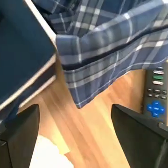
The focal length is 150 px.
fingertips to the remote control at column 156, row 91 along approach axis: 15.9 cm
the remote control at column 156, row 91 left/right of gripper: right
